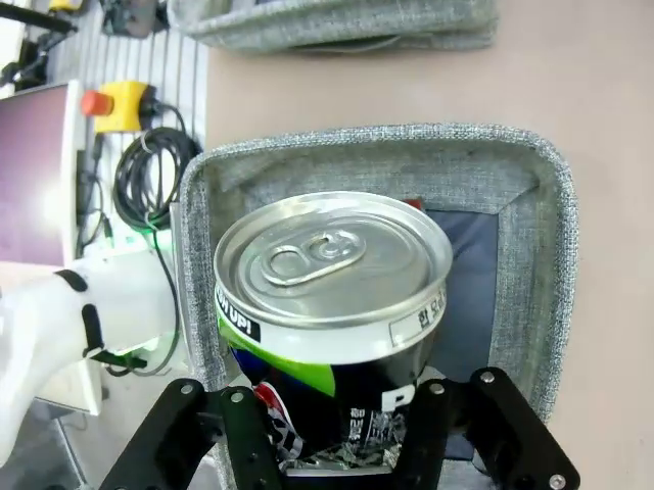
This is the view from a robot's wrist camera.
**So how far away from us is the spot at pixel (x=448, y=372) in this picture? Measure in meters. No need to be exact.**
It's about 0.26 meters away.

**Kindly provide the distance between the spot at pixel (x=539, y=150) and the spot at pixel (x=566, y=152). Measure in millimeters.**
About 101 millimeters apart.

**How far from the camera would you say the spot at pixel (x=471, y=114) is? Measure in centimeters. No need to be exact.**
It's 23 centimeters away.

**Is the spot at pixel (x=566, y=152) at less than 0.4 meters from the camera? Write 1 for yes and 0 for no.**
1

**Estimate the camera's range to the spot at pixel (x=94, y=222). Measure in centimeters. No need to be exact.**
Roughly 54 centimeters from the viewpoint.

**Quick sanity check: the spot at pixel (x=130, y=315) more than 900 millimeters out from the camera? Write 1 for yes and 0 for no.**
0

